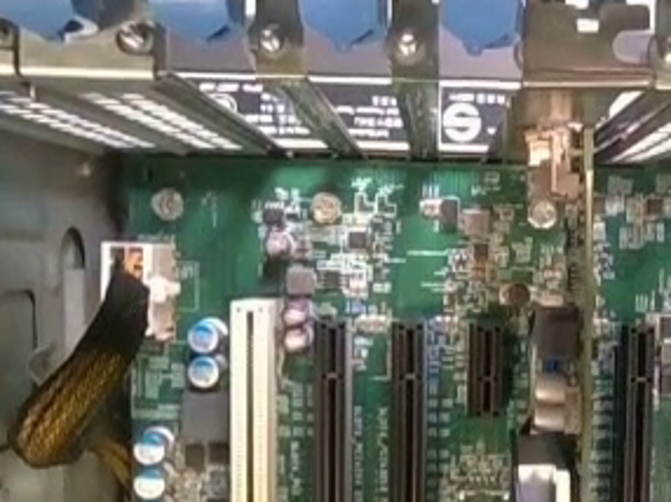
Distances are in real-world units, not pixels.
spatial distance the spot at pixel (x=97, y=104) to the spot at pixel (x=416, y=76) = 6.0 cm
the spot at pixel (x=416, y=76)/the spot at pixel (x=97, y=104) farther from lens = The spot at pixel (x=97, y=104)
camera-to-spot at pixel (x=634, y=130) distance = 18.2 cm
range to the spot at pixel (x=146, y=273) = 23.6 cm
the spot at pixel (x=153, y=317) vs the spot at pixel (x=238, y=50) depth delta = 9.9 cm
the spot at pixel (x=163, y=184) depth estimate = 26.0 cm
